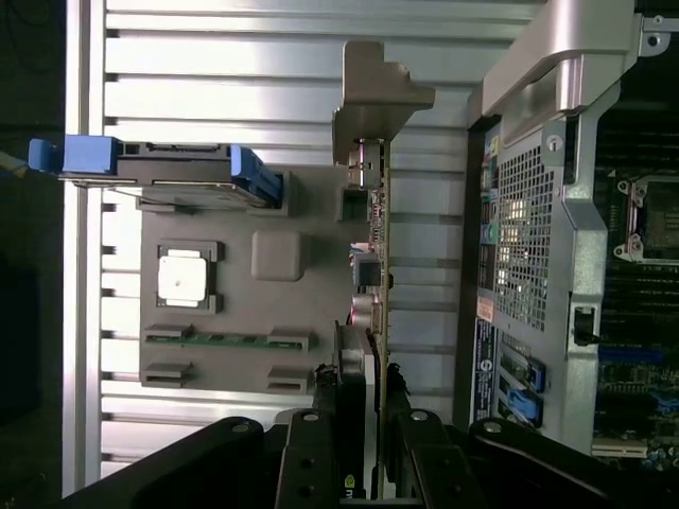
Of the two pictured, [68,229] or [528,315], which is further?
[68,229]

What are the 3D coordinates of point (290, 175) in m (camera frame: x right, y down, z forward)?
(-0.039, -0.068, 0.338)

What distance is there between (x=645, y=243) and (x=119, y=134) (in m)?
0.479

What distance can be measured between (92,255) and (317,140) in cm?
23.7

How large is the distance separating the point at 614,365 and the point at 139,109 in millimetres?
485

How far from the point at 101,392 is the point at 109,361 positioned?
0.033 metres

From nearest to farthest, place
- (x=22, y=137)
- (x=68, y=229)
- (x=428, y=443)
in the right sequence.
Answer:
(x=428, y=443) < (x=68, y=229) < (x=22, y=137)

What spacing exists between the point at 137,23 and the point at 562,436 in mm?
464

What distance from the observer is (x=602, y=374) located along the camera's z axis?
0.360 metres

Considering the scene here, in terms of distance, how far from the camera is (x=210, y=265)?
1.210ft

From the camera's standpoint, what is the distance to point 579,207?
21.9 centimetres

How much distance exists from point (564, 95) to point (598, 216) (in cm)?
6.5

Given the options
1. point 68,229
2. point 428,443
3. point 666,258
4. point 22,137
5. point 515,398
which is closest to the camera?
point 428,443

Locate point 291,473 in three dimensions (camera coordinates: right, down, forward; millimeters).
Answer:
(-9, 42, 81)

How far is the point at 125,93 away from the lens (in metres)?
0.385

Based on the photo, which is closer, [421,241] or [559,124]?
[559,124]

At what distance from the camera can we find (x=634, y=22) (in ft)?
0.671

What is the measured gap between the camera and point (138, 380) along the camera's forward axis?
1.299 feet

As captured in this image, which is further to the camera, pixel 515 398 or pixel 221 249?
pixel 221 249

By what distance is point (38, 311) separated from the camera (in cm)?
124.9

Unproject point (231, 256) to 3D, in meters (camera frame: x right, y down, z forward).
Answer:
(-0.097, -0.003, 0.379)

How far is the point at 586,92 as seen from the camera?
0.210 meters

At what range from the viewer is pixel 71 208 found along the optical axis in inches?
15.26
